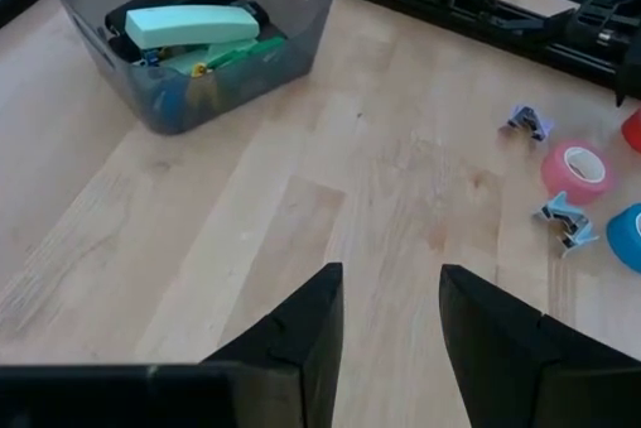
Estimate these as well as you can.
Q: Could you check whether the gripper is right or left of the green stapler in this image?
A: Right.
Q: left or right: which way must the pink-red roll be moved to line up with the gripper?
A: Left.
Q: Picture-wise, does getting the green stapler to the pink-red roll require moving it down or up?
A: Down.
